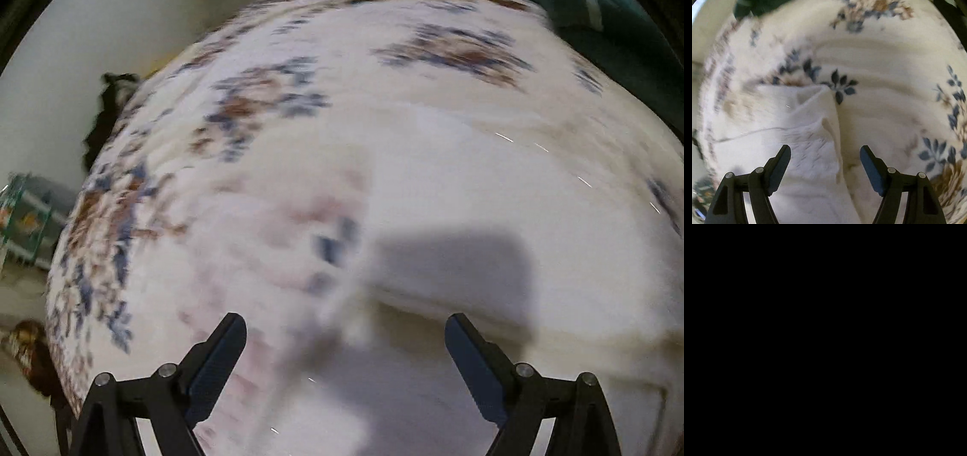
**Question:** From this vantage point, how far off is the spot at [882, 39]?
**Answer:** It's about 0.134 m away.

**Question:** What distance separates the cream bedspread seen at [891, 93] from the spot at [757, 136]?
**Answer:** They're about 0.227 m apart.

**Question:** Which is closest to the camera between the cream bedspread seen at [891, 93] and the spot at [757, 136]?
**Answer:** The cream bedspread seen at [891, 93], by the look of it.

